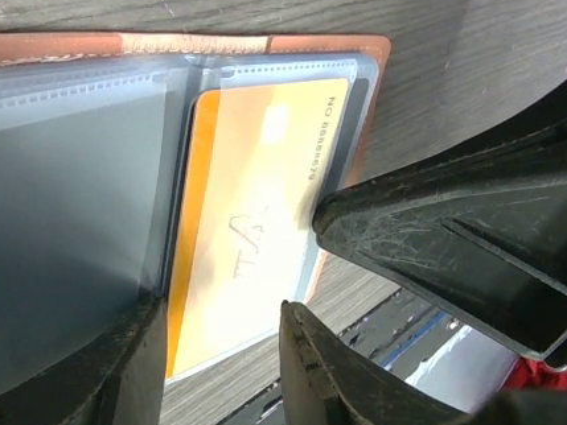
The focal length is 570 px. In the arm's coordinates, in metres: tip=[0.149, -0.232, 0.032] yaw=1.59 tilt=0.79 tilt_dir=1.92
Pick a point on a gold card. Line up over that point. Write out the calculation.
Gold card: pixel (264, 127)
Spot straight below the gripper: (195, 288)
Offset right in the picture: about 0.025 m
Offset up in the picture: about 0.040 m
Picture right, in the arm's axes = (cos(yaw), sin(yaw)) = (cos(1.59), sin(1.59)) = (-0.019, 1.000)
Picture up, in the arm's axes = (-sin(yaw), cos(yaw)) = (-1.000, -0.019)
Move = offset right * picture right + offset up * picture up = 0.025 * (-0.019, 1.000) + 0.040 * (-1.000, -0.019) = (-0.040, 0.024) m
Target = tip + move = (0.149, -0.232) + (-0.040, 0.024) = (0.109, -0.208) m
Distance to move = sqrt((-0.040)^2 + 0.024^2) = 0.047 m
Lined up before moving (within 0.02 m)? 0.047 >= 0.02, so no
